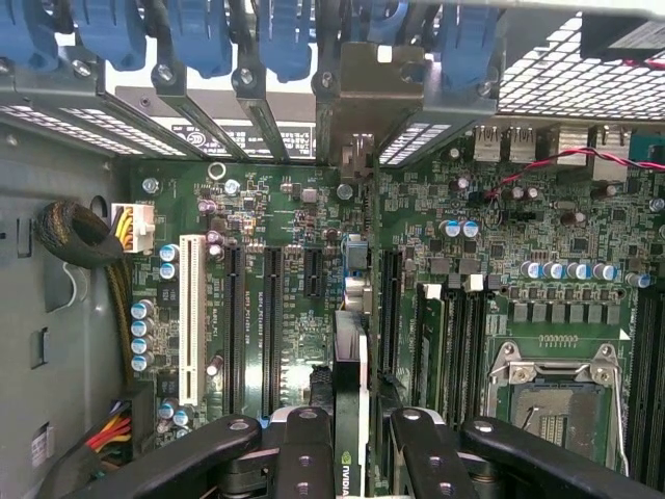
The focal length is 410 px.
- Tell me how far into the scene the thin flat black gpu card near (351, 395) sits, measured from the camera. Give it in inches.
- ~5.1 inches
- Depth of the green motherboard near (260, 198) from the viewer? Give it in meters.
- ~0.213 meters
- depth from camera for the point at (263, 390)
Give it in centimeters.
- ~21.9 centimeters
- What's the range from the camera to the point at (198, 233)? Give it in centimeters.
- ~21.3 centimeters
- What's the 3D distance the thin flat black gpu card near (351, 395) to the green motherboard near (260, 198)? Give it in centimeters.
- ~12.0 centimeters
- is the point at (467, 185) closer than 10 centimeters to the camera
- No
